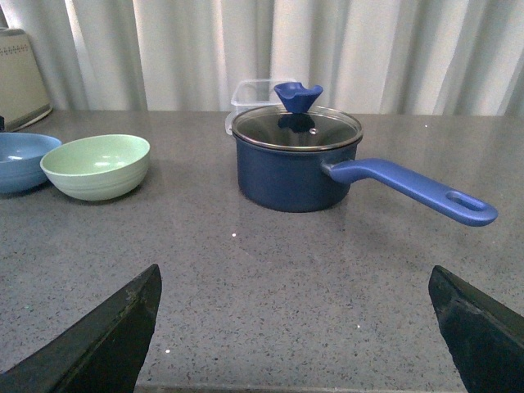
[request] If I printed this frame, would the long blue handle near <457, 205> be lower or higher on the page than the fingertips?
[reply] Higher
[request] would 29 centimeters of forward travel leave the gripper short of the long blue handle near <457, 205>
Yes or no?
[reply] No
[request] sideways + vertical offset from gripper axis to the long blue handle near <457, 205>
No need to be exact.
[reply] Right: 14 centimeters, then down: 6 centimeters
